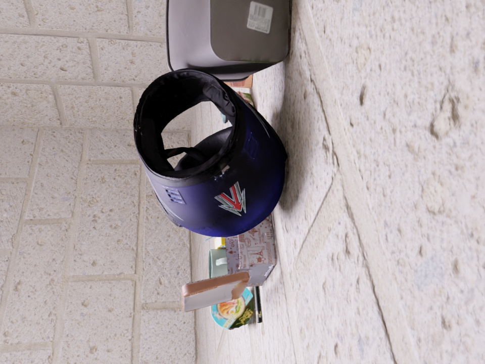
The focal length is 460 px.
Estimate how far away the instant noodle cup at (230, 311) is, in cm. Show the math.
Edges: (211, 316), (253, 294)
True span ≈ 12.0 cm
Span in pixels = sqrt((253 - 211)^2 + (316 - 294)^2) = 47 px
Depth = focal length * true span / span in pixels = 460 * 12.0 / 47 = 117.4 cm
